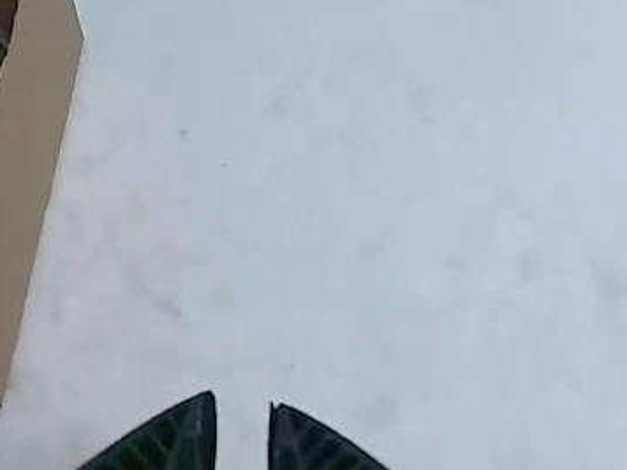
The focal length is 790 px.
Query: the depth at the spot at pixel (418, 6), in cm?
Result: ~31.0 cm.
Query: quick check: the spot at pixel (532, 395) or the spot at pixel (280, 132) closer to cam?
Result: The spot at pixel (532, 395).
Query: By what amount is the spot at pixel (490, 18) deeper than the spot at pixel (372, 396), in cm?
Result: ~9.5 cm.
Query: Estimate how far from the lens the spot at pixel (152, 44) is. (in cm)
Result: ~30.1 cm.
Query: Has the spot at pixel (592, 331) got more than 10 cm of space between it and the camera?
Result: Yes.
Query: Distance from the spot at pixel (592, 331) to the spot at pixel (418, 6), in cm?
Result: ~14.8 cm.
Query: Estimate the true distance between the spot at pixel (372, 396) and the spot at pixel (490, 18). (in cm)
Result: ~16.3 cm.
